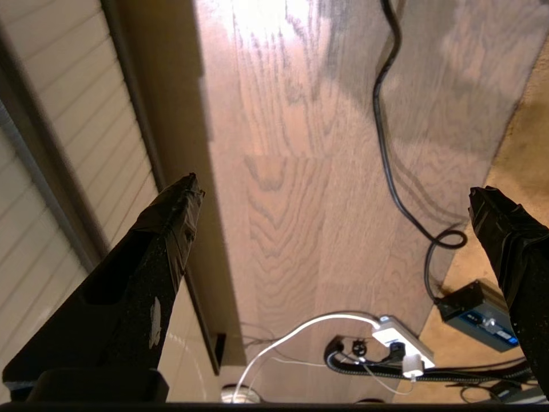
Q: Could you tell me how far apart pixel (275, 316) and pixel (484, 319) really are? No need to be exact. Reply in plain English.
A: It comes to 17 inches.
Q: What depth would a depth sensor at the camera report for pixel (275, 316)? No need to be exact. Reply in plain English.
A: It's 34 inches away.
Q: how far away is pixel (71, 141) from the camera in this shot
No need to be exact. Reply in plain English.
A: 12 inches from the camera.
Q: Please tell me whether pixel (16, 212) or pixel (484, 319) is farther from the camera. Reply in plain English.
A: The more distant is pixel (484, 319).
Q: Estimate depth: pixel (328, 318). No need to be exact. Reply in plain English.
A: Roughly 33 inches from the viewpoint.
